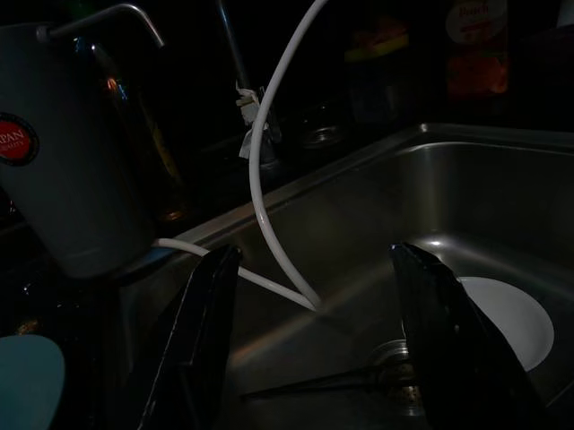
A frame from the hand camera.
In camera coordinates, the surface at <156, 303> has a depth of 39.3 cm.
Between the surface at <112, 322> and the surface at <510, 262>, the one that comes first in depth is the surface at <112, 322>.
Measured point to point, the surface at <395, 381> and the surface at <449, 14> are 49.6 cm apart.
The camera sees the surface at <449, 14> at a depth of 51.3 cm.
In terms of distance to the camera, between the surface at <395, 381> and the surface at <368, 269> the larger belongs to the surface at <368, 269>.
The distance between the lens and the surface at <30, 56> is 29.4 cm.
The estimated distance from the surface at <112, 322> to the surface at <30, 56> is 23.4 cm.
